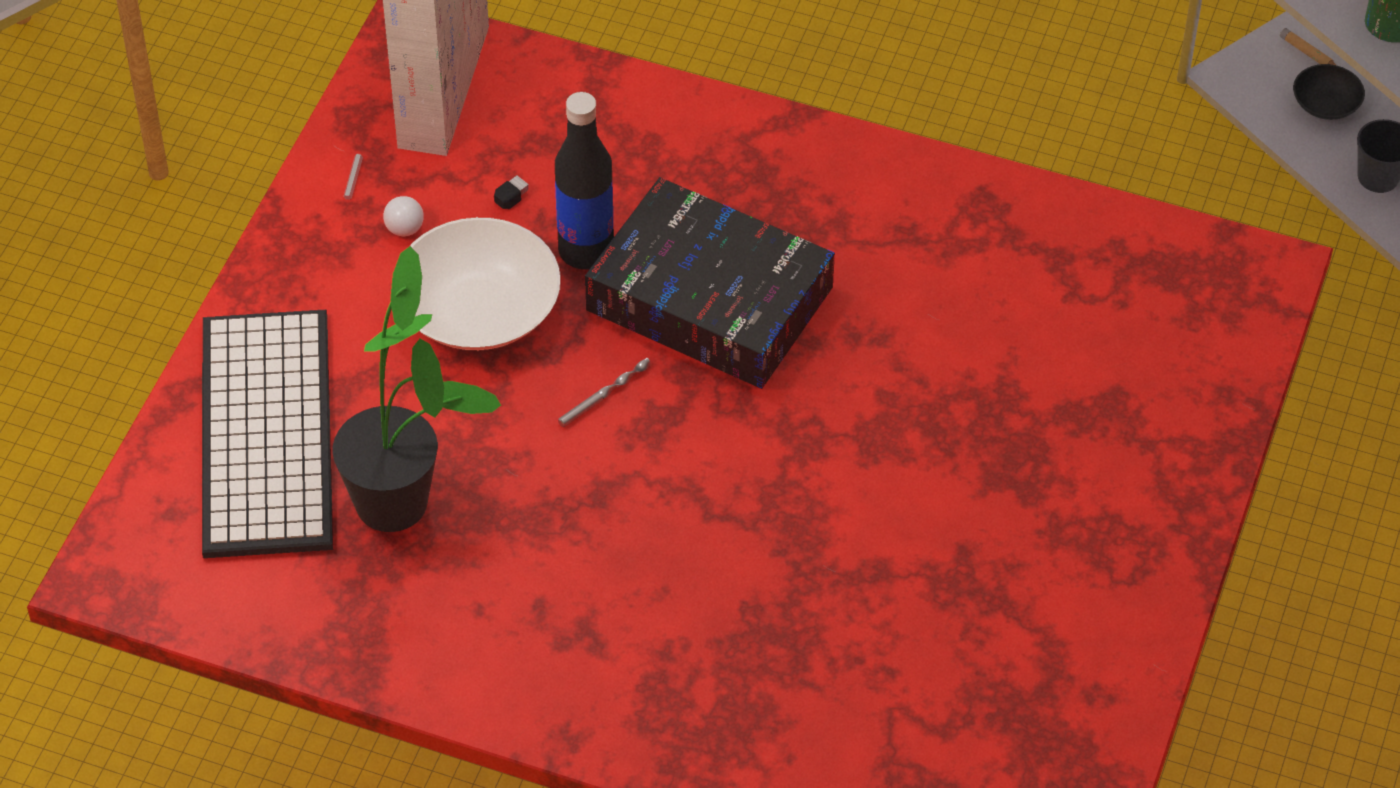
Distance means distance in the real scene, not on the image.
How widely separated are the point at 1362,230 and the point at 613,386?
5.450 ft

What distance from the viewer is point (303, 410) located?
3.592 meters

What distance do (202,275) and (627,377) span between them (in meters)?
1.397

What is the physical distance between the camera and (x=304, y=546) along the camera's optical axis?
3493 millimetres

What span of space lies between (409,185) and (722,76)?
1.373m

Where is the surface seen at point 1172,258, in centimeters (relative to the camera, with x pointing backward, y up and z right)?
(-373.6, 14.5, 50.5)

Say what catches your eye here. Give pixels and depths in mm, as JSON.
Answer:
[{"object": "ball", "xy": [403, 216], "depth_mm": 3719}, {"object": "bowl", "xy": [484, 282], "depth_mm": 3708}]

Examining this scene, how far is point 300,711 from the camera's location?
14.575ft

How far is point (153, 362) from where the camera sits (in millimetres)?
4780

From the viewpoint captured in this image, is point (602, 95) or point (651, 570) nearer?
point (651, 570)

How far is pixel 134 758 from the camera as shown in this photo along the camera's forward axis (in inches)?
173.22

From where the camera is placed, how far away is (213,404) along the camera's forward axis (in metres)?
3.593

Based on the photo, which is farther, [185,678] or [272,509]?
[185,678]

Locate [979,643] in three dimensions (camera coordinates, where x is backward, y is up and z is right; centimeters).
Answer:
(-343.9, -24.5, 27.5)

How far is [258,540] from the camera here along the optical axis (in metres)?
3.494

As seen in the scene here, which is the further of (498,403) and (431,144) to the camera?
(431,144)

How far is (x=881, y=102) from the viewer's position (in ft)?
16.638

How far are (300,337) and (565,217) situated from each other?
30.4 centimetres
